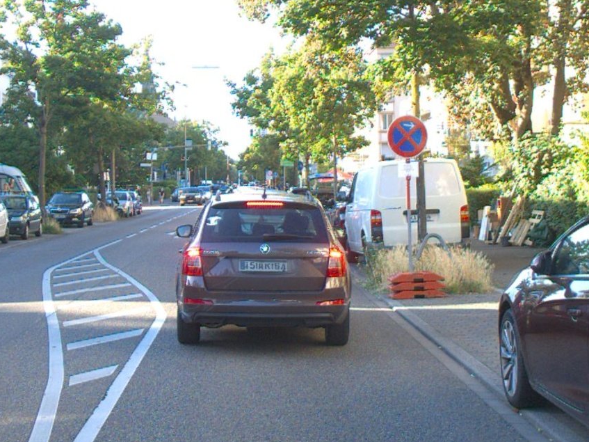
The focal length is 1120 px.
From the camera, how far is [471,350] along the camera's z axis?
35.5ft

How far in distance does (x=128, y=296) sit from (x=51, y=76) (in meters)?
28.9

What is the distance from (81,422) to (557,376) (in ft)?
11.7

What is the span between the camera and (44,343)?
11140 mm

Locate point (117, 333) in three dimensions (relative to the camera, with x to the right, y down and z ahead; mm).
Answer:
(-1876, 1133, 11885)

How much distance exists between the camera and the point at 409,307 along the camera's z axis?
14.8m

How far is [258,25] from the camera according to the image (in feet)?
77.2

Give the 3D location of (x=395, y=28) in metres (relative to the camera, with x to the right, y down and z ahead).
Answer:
(1.51, -2.75, 16.84)

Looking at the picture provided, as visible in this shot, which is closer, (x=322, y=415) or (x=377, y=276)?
(x=322, y=415)

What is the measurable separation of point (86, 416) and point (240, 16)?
1987 centimetres

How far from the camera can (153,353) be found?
34.9 ft

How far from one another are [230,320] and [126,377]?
1.37 m

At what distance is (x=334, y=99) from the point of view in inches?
1442

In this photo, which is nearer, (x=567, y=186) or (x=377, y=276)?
(x=377, y=276)

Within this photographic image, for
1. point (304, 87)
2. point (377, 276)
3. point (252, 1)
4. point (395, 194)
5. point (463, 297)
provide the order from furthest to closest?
point (304, 87) → point (252, 1) → point (395, 194) → point (377, 276) → point (463, 297)

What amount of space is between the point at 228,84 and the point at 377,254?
168 feet

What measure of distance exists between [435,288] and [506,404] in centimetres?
774

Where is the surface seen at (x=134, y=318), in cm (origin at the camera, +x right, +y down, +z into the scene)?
(-188, 110, 1325)

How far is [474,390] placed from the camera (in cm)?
871

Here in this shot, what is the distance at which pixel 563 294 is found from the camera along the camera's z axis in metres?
6.91

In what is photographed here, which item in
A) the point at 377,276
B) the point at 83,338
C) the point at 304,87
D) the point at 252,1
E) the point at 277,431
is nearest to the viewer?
the point at 277,431

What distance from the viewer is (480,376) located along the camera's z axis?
947cm

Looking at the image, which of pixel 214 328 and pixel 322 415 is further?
pixel 214 328
